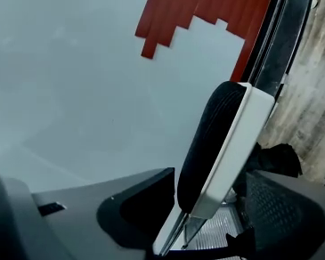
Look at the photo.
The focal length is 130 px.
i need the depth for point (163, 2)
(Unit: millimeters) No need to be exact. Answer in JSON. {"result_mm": 75}
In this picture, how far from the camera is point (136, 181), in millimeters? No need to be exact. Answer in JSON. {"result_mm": 80}
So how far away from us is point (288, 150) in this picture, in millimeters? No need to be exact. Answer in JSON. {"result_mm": 611}
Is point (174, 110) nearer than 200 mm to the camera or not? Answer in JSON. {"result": true}
